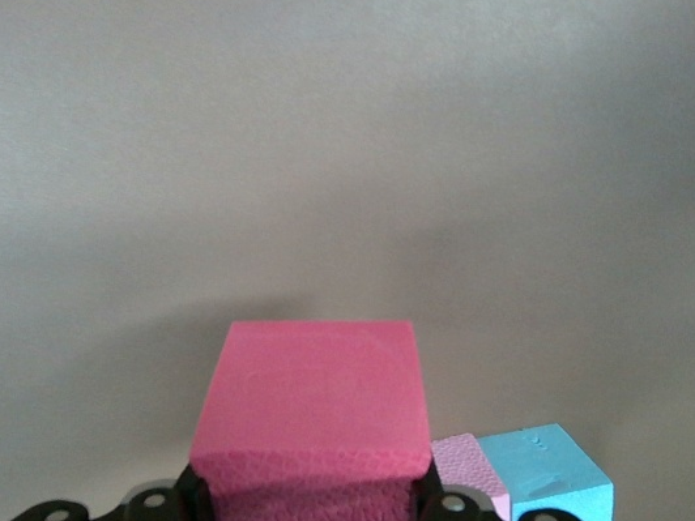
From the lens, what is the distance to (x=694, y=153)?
0.954ft

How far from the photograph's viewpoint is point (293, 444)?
0.122 m

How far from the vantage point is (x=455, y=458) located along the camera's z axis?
30.4cm

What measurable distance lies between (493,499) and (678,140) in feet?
0.746

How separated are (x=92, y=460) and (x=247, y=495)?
0.221m

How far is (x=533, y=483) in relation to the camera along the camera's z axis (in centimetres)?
28.4

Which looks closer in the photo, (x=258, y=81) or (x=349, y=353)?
(x=349, y=353)

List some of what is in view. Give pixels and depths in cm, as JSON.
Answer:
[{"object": "red block", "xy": [312, 400], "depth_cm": 13.6}]

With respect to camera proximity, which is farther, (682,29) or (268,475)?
(682,29)

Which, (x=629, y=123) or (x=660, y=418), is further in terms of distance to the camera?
(x=660, y=418)

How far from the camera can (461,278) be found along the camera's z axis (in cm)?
29.3

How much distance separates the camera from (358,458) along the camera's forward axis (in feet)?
0.395

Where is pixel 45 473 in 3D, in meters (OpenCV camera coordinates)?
(-0.179, 0.126, 0.293)

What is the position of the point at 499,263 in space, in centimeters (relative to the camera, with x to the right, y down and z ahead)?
(8.8, 0.2, 29.4)

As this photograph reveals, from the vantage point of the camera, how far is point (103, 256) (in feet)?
0.869

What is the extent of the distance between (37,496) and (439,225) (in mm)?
288

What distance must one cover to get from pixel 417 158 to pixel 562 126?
3.23 inches

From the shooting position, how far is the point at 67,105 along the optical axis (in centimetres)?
24.5
